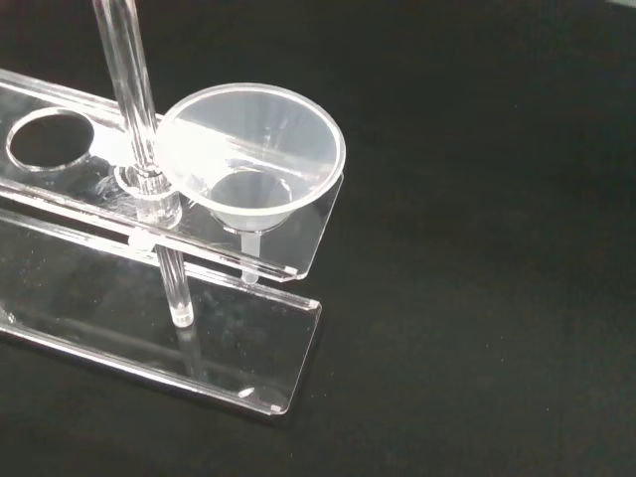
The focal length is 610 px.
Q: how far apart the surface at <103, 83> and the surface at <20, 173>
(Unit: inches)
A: approximately 12.7 in
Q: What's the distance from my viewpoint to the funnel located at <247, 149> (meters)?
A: approximately 0.325 m
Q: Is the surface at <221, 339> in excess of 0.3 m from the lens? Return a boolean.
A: true
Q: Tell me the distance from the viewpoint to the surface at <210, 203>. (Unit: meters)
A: approximately 0.265 m
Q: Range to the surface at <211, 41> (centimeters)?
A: approximately 65.8 cm
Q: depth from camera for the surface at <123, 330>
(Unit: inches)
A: approximately 18.0 in
